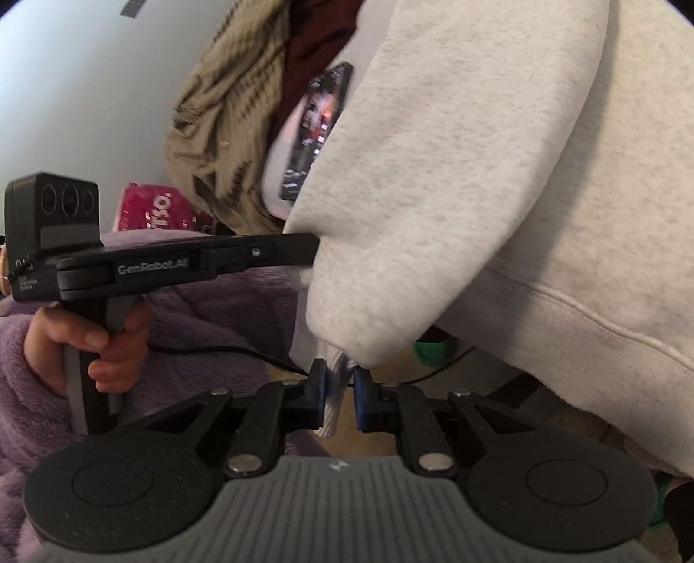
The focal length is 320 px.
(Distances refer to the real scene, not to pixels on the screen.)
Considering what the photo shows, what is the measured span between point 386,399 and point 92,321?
0.159m

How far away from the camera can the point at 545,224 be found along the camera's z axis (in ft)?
0.422

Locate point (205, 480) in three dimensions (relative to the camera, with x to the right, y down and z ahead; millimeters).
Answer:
(-25, 34, 48)

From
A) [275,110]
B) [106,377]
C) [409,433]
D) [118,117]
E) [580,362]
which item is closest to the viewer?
[409,433]

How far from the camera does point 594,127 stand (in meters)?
0.105

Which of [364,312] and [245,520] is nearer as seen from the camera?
[245,520]

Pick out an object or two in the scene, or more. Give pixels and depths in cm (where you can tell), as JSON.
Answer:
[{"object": "knit garment", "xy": [226, 130], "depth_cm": 41.1}, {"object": "fluffy purple sleeve", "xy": [26, 390]}, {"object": "fleece blanket", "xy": [208, 321]}]

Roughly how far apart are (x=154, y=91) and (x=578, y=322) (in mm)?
1696

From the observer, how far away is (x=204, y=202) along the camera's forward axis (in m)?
0.475

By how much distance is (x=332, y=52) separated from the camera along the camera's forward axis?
0.300 meters

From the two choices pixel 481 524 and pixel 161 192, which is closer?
pixel 481 524

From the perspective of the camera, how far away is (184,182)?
462 mm

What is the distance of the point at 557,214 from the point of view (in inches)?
4.88

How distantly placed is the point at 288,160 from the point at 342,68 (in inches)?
4.61

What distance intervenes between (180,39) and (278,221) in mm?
1471

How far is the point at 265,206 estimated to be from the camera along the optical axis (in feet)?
1.295

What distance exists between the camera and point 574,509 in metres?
0.035

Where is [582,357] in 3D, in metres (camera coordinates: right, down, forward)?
(0.112, 0.031, 0.120)
